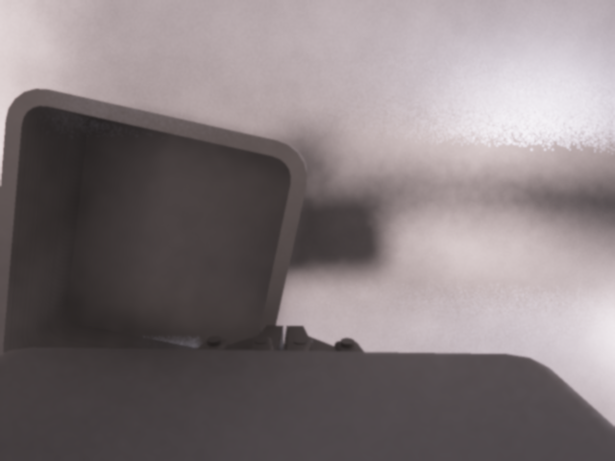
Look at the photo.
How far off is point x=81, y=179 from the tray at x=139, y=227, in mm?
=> The distance is about 33 mm.
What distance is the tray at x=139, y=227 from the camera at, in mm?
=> About 185 mm from the camera.
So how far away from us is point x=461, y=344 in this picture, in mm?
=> Approximately 199 mm.
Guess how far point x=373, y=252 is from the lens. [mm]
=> Point x=373, y=252 sits about 191 mm away.
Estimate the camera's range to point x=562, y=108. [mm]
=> I'd say 178 mm.
